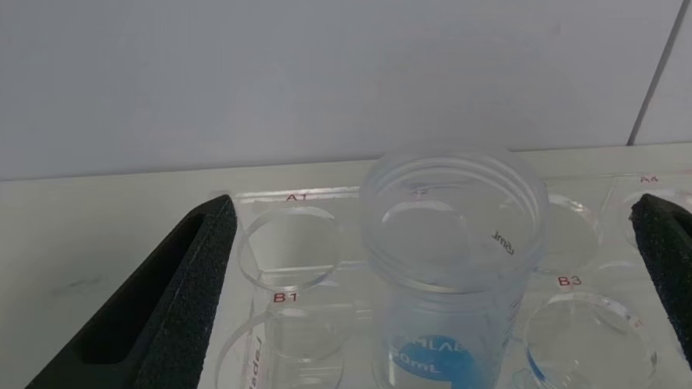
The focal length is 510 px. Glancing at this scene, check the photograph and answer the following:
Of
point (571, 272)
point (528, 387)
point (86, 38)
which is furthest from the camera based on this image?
point (86, 38)

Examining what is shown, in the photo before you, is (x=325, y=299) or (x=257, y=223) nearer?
(x=325, y=299)

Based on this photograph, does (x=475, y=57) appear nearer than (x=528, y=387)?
No

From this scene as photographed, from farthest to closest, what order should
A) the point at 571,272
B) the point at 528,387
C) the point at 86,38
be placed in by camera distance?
the point at 86,38, the point at 571,272, the point at 528,387

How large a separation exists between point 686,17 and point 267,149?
21.3 cm

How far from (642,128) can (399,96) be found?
13.6cm

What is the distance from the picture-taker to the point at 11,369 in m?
0.217

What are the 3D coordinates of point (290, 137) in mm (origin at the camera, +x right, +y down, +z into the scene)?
(-28, -29, 272)

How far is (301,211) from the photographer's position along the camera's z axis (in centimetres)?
25.3

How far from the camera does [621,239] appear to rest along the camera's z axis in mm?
214

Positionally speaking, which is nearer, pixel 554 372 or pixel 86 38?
pixel 554 372

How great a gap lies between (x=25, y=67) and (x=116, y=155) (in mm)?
58

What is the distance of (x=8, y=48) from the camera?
239 mm

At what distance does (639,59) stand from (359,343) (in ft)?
0.621

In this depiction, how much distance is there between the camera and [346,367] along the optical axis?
0.636 ft

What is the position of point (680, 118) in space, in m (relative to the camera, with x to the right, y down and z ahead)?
(0.181, -0.042, 0.259)

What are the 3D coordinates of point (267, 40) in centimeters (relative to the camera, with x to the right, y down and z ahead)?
(-3.4, -6.9, 23.4)

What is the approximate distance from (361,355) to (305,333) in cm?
2.5

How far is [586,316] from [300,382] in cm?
11.4

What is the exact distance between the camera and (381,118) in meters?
0.263

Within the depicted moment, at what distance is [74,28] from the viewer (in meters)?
0.232

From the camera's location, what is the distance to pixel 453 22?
0.225 metres

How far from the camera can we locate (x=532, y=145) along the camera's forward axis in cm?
27.1
